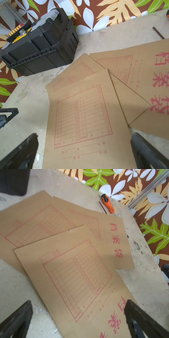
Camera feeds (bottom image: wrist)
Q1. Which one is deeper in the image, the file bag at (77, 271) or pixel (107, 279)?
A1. pixel (107, 279)

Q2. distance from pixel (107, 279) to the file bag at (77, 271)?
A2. 109 mm

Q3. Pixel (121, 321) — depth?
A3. 269 mm

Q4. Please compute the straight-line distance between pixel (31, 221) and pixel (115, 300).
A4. 309 mm

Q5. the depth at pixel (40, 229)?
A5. 240 mm

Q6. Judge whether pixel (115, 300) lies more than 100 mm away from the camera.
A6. yes

